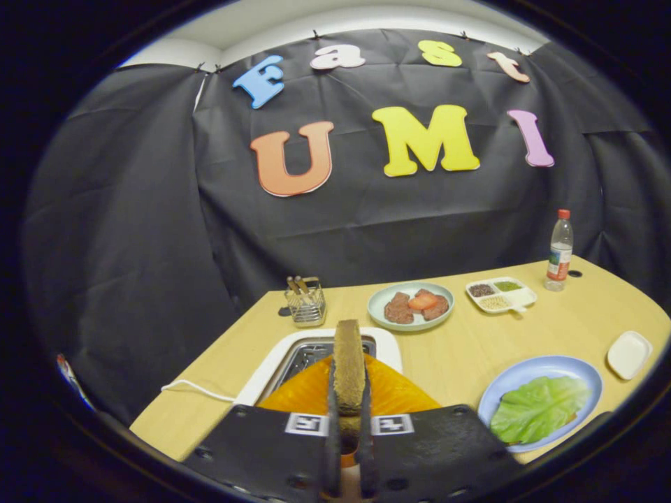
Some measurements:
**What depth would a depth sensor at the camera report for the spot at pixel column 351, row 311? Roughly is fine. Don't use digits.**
five hundred seventy-three millimetres

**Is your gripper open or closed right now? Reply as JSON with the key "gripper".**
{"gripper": "closed"}

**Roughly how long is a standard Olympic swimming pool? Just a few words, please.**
50 metres long

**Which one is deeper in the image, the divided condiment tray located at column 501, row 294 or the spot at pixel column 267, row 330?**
the spot at pixel column 267, row 330

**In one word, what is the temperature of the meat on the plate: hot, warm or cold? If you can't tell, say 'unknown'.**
Unknown

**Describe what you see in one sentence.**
A gripper is held over a light wooden table set with a plate of meat, a plate of lettuce, a divided condiment tray, a wire holder and a bottle, in front of a black curtain with colourful letters spelling 'Fast UMI'.

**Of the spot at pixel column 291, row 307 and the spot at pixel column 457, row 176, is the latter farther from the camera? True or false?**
true

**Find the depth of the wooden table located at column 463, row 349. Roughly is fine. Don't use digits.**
three hundred nine millimetres

